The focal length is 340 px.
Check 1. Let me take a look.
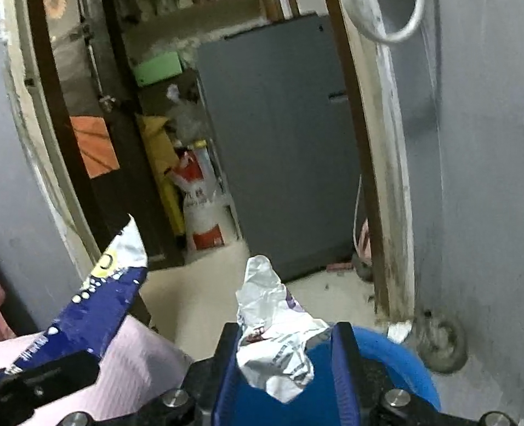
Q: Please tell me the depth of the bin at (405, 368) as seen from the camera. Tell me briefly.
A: It's roughly 0.263 m from the lens.
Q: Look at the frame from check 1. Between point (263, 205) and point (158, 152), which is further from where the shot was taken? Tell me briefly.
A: Point (158, 152) is deeper.
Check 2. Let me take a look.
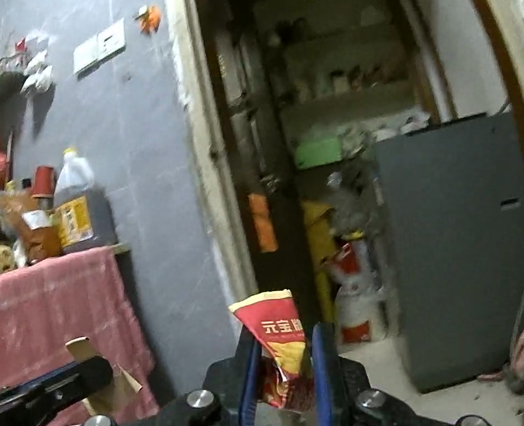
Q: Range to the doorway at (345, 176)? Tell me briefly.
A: About 1.567 m.
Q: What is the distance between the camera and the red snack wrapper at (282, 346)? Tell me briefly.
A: The camera is 0.104 m from the red snack wrapper at (282, 346).
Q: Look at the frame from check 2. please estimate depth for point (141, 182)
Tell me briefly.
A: 0.710 m, roughly.
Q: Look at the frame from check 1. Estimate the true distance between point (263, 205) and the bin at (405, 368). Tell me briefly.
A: They're about 0.840 m apart.
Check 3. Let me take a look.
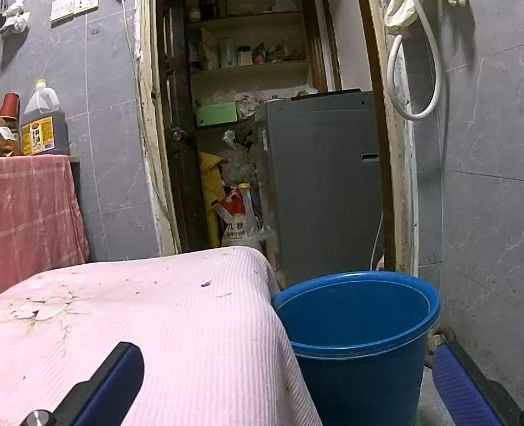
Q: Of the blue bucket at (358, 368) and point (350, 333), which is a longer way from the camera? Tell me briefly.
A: point (350, 333)
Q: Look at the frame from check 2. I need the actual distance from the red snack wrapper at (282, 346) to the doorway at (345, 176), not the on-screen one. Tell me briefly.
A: Roughly 1.530 m in a straight line.
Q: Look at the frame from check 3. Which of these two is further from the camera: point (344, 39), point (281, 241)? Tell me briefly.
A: Looks like point (344, 39).
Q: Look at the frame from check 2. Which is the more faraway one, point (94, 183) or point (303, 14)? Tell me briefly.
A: Point (303, 14) is farther.
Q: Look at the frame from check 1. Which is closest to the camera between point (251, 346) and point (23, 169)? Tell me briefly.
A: Point (251, 346).
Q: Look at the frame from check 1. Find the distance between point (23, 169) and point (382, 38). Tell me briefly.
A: Approximately 0.750 m.
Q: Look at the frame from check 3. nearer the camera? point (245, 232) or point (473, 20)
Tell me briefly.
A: Point (473, 20), I think.
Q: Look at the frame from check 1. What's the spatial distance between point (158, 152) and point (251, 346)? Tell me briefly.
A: Just about 1.551 m.
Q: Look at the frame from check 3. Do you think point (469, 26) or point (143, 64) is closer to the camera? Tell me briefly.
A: Point (469, 26) is closer.
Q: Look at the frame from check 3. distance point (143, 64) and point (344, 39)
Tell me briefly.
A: Best guess: 1.278 m.
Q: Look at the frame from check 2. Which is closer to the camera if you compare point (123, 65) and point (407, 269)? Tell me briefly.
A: Point (123, 65) is the nearer one.
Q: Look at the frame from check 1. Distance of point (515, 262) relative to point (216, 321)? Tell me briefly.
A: Just about 0.927 m.
